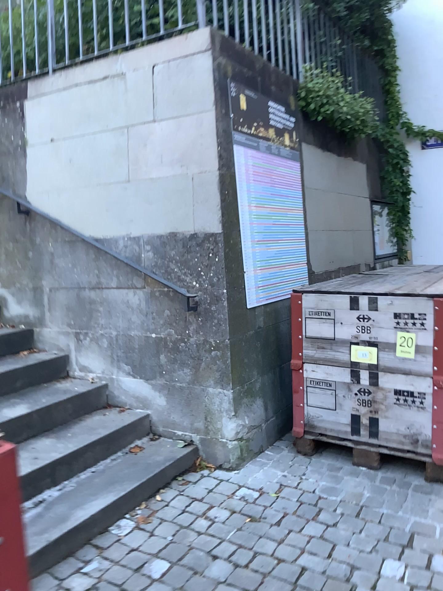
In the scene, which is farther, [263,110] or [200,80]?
[263,110]

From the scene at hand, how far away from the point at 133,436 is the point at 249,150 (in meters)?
1.77

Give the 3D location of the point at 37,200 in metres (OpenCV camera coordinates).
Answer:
(-1.22, -0.59, 3.29)

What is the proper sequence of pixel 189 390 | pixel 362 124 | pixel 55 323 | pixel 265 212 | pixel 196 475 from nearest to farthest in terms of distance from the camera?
pixel 196 475
pixel 189 390
pixel 265 212
pixel 55 323
pixel 362 124

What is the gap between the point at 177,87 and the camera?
2707 millimetres

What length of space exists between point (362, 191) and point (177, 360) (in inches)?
110

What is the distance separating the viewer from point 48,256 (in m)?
3.27

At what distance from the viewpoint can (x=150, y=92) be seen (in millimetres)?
2801

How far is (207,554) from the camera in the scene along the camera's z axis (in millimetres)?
1964

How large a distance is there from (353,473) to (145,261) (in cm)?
162

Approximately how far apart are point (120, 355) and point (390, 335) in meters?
1.56

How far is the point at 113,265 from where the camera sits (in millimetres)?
2992

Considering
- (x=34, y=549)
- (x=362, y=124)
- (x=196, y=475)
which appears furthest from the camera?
(x=362, y=124)

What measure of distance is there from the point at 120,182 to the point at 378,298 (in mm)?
1618

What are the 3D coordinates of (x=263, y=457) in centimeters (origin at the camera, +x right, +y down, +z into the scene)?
(24, 95, 278)

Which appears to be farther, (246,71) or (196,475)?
(246,71)

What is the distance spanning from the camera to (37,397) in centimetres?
281

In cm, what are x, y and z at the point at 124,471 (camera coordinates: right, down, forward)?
(-48, 91, 246)

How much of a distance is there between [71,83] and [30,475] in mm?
2304

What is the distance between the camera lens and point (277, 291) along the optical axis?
304 centimetres

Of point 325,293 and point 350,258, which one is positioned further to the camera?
point 350,258

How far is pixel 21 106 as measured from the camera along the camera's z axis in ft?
11.3

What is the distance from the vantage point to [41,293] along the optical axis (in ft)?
10.9
